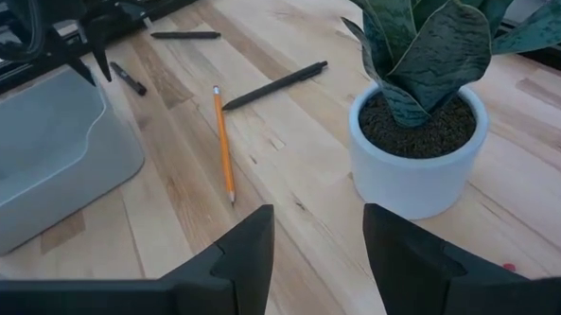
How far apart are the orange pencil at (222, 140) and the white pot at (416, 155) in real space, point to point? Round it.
22cm.

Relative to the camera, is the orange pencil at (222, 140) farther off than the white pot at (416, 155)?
Yes.

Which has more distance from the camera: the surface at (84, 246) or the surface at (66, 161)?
The surface at (66, 161).

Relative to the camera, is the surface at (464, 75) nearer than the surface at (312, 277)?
Yes.

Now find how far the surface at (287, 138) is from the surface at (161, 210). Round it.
15cm.

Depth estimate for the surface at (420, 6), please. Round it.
14cm.

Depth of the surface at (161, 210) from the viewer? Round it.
31cm.

